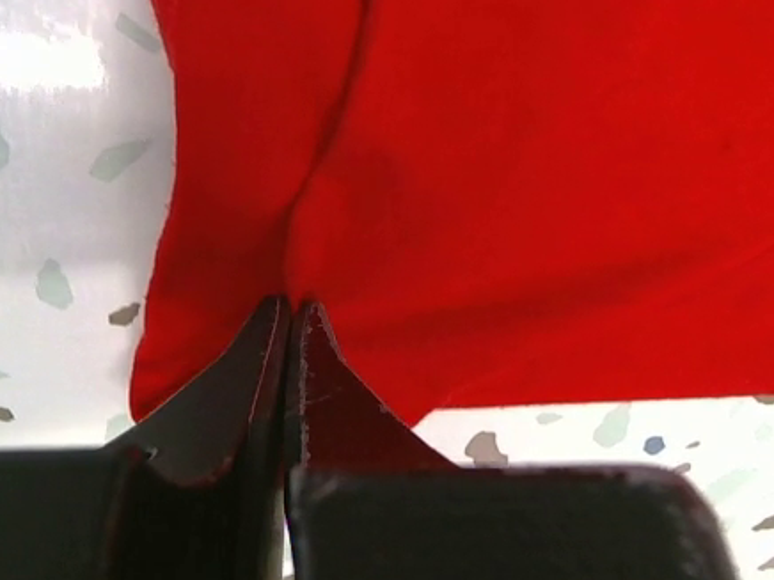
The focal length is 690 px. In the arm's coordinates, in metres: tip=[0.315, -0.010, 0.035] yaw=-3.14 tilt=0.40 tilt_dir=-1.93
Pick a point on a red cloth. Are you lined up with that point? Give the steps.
Red cloth: at (526, 36)
Spot straight below the gripper: (283, 264)
Offset right in the picture ≈ 0.055 m
Offset up in the picture ≈ 0.052 m
Picture right, in the arm's axes = (cos(yaw), sin(yaw)) = (cos(-3.14), sin(-3.14)) = (-1.000, -0.002)
Picture up, in the arm's axes = (-sin(yaw), cos(yaw)) = (0.002, -1.000)
Move = offset right * picture right + offset up * picture up = 0.055 * (-1.000, -0.002) + 0.052 * (0.002, -1.000) = (-0.055, -0.052) m
Target = tip + move = (0.315, -0.010) + (-0.055, -0.052) = (0.260, -0.062) m
Distance to move = sqrt((-0.055)^2 + (-0.052)^2) = 0.076 m
Lined up (within 0.02 m)? 0.076 >= 0.02, so no
